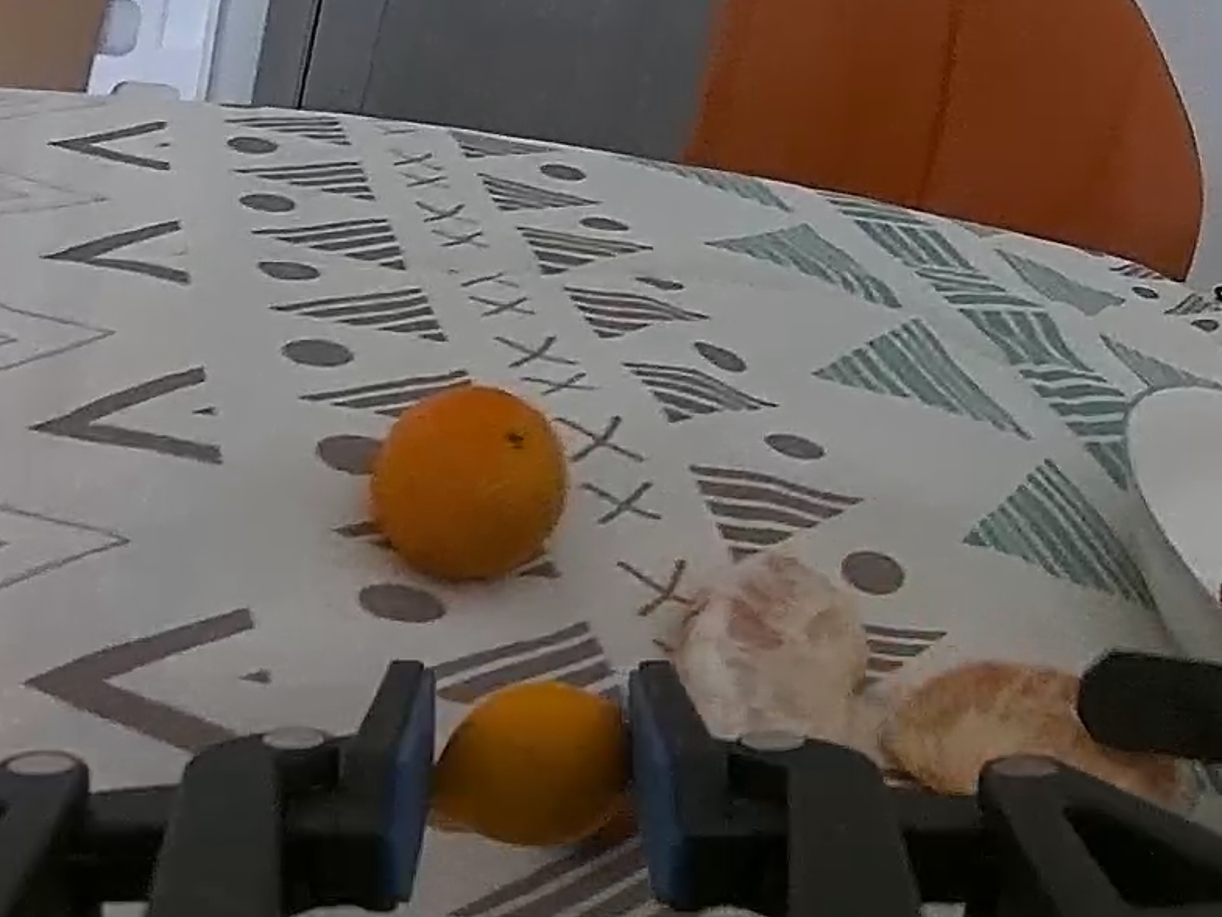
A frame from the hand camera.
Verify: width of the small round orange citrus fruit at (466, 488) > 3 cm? yes
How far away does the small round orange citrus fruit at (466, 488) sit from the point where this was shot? 23.1 cm from the camera.
